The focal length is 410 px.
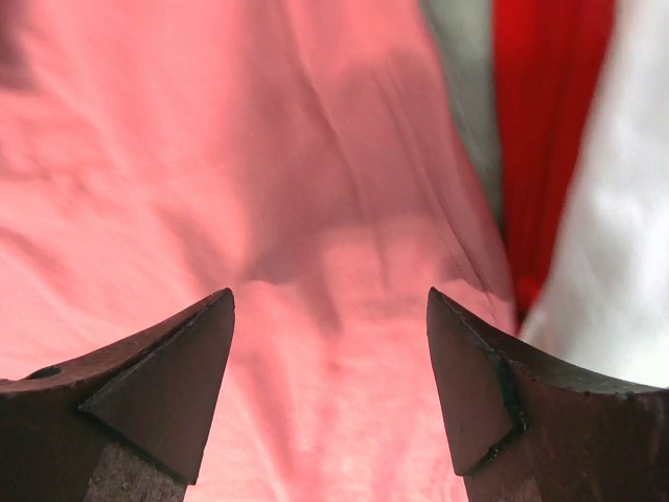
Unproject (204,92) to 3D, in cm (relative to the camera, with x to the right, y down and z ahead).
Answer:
(-4.5, -5.1, 13.2)

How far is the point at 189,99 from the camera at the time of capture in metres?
0.133

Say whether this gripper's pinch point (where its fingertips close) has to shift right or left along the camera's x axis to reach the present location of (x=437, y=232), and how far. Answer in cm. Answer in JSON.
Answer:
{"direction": "right", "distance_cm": 4.1}

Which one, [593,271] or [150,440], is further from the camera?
[593,271]

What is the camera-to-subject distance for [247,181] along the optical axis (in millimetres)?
148

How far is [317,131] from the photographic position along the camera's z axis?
13.7cm

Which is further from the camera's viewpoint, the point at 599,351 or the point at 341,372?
the point at 341,372

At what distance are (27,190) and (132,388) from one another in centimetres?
11.8

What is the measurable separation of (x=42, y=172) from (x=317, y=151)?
101 millimetres

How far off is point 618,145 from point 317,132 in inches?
3.38

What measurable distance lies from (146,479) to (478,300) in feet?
0.439

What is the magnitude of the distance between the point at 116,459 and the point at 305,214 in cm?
9.9

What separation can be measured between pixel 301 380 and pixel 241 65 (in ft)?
0.469

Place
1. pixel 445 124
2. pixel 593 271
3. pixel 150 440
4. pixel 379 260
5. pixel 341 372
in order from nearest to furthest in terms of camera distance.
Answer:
pixel 150 440 < pixel 593 271 < pixel 445 124 < pixel 379 260 < pixel 341 372

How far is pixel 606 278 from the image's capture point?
106mm

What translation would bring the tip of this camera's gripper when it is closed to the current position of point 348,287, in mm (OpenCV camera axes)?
(8, -3, 22)

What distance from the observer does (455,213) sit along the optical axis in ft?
0.498

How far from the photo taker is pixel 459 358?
0.340ft

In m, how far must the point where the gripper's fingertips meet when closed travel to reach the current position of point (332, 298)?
0.025

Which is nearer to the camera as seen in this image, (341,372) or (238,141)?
(238,141)

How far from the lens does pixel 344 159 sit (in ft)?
0.467

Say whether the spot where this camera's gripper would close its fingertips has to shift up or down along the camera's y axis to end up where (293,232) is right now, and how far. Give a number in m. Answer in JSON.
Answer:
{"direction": "up", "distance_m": 0.025}

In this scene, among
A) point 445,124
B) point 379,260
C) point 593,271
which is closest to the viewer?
point 593,271

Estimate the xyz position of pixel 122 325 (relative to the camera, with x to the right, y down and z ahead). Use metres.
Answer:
(-0.101, 0.035, 0.187)

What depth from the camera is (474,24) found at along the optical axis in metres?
0.119

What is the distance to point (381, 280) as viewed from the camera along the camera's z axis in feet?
0.554

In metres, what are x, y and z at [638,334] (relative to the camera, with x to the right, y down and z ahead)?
(0.080, 0.023, 0.111)
